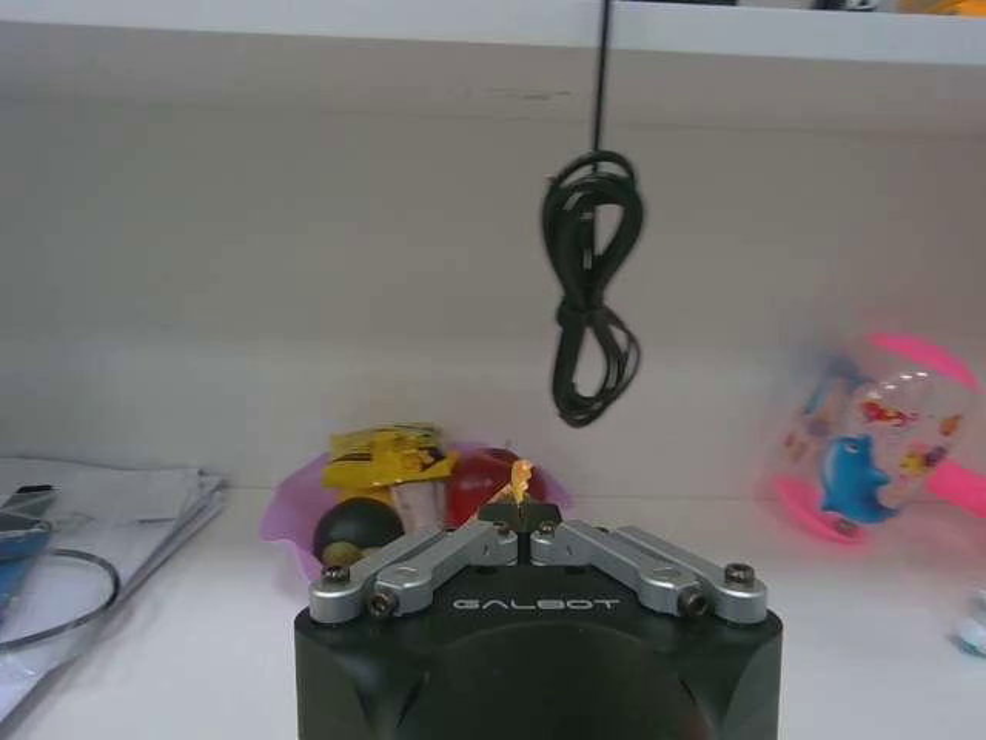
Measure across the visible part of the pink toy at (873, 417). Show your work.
True size ≈ 15.0 cm
Edges: (867, 337), (882, 519)
Size in pixels = √((882 − 867)² + (519 − 337)²) = 183 px
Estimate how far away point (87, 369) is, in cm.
52.4
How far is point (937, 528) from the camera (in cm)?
52.2
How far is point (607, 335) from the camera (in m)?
0.28
